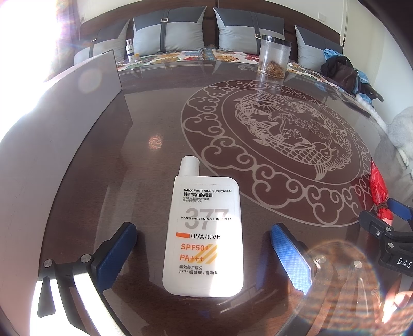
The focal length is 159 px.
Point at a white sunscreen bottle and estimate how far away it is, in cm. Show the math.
Location: (204, 233)
Edge pixels: (167, 223), (242, 231)
Size in the image = sqrt((242 - 167)^2 + (231 - 223)^2) = 75 px
Actual size: about 4.8 cm
Depth = focal length * actual size / size in the image = 159 * 4.8 / 75 = 10.2 cm
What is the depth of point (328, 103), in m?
0.28
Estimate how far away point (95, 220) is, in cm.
11.6
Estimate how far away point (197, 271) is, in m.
0.08
